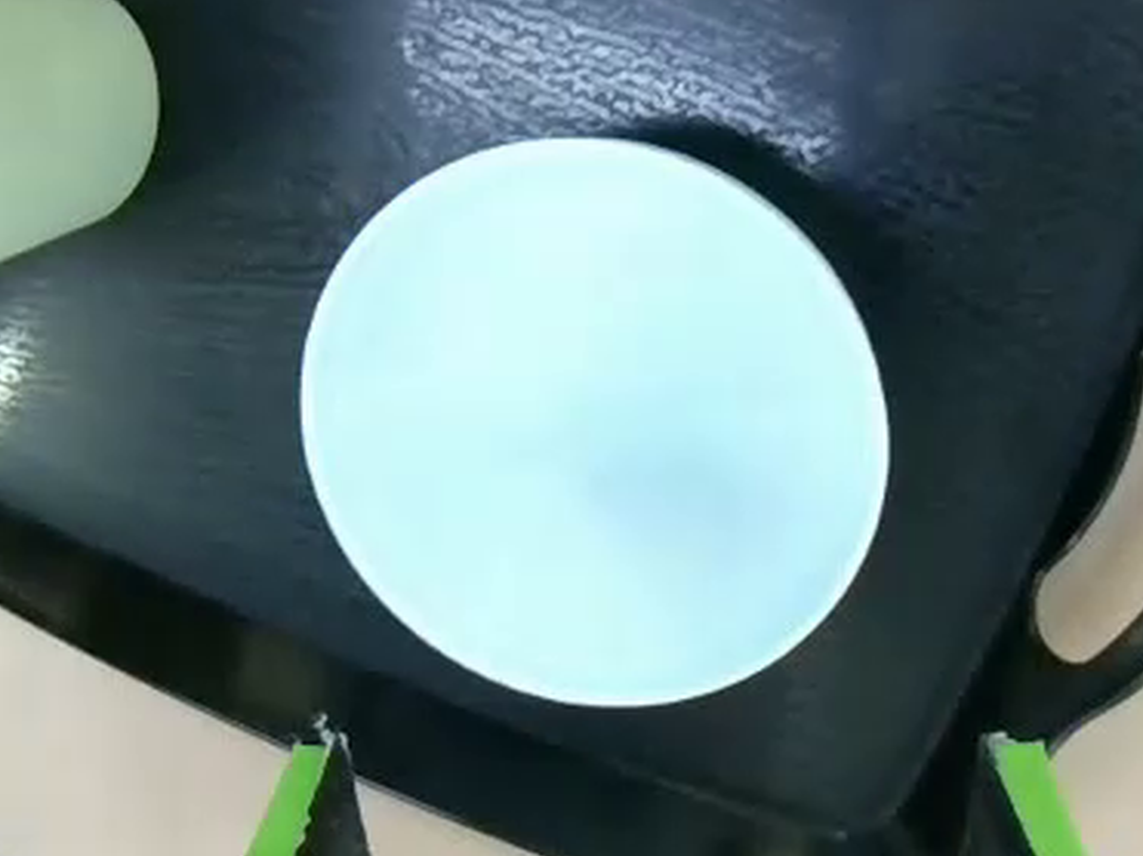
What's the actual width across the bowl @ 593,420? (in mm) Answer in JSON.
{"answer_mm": 113}
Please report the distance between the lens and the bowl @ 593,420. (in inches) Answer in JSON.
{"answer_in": 8.1}
